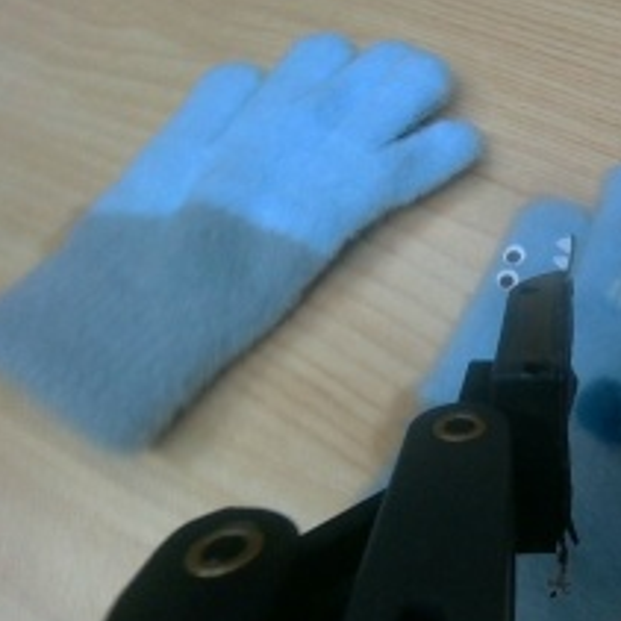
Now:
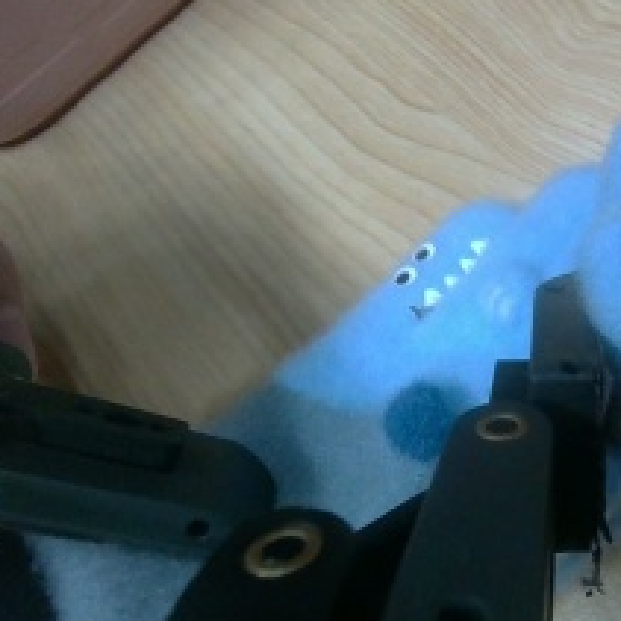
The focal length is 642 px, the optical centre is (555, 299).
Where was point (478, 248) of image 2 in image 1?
moved
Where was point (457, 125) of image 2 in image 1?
[149, 34]
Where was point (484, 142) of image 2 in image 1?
[176, 43]
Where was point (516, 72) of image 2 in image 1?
out of view
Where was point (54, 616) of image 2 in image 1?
moved
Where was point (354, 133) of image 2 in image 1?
[46, 52]
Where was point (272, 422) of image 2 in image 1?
moved
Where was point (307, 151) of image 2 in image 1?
out of view
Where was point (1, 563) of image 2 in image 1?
moved
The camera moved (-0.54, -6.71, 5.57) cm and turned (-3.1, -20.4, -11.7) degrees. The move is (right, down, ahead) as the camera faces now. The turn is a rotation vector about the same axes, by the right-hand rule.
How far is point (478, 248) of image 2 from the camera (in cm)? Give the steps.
Same point in image 1: it moved, so can't triangulate
Depth ≈ 12.7 cm
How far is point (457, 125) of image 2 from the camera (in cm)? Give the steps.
Same point in image 1: (149, 34)
Lens distortion: small
With the camera's turn undone = (149, 34) rotated by (3.1, 20.4, 11.7) degrees = (468, -19)
Disparity in y = -19 - 125 = -144 px
Pixels from centre = -19 - 299 = -318 px
Depth = (focal length · move down - pixels from centre · move ahead) / disparity = (642 · (-6.71) - (-318) · 5.57) / (-144) = (-4307.82 - (-1771.26)) / (-144) = -2536.56 / (-144) = 17.6 cm
